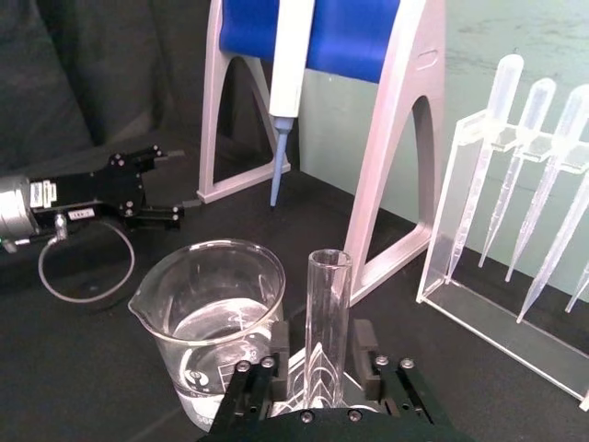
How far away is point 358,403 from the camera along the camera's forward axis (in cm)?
28.8

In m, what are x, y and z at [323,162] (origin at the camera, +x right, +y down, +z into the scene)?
(0.082, -0.164, 1.009)

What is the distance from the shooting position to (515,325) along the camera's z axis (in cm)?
34.0

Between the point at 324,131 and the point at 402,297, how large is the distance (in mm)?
652

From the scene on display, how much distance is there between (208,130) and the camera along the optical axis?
1.658 ft

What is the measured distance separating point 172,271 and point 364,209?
0.170 metres

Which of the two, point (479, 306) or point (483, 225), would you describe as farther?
point (483, 225)

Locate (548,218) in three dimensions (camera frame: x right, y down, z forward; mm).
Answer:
(457, -5, 644)

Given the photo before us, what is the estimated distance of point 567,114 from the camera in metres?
0.230

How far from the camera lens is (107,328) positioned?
364mm

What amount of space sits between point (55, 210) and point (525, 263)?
0.770m

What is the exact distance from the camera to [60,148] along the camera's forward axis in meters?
0.689

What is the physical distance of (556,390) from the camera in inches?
11.45

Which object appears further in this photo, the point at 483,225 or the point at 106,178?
the point at 483,225

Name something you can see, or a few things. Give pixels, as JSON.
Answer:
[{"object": "test tube", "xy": [329, 332]}]

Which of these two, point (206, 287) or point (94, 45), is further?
point (94, 45)

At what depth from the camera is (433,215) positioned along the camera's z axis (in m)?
0.420

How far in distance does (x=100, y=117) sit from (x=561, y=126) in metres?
0.755
